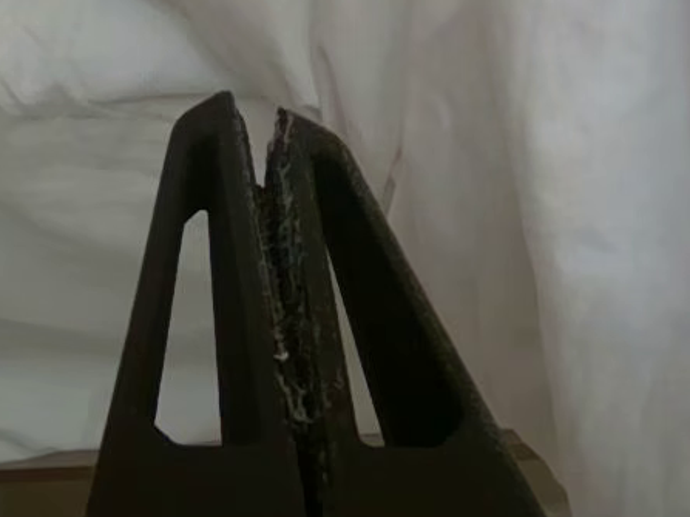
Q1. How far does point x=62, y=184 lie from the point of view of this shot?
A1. 345 millimeters

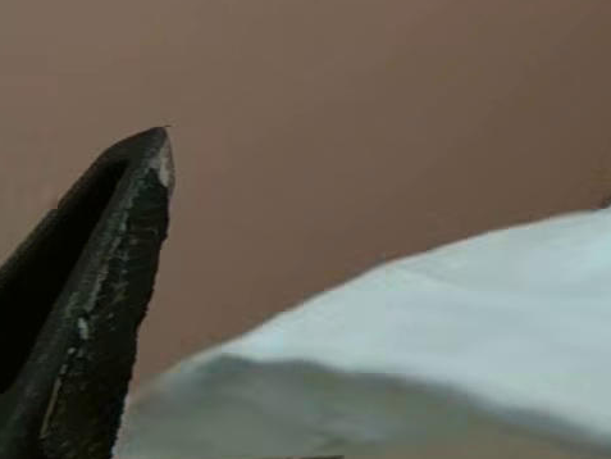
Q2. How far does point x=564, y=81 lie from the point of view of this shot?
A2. 1104 millimeters

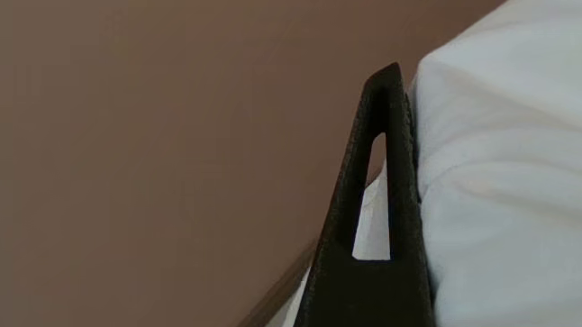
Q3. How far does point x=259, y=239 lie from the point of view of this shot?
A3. 938 millimeters

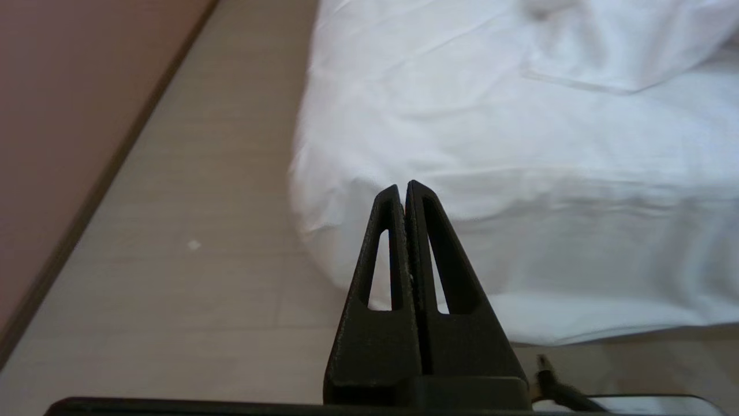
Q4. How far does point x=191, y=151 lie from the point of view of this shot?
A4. 1198 millimeters

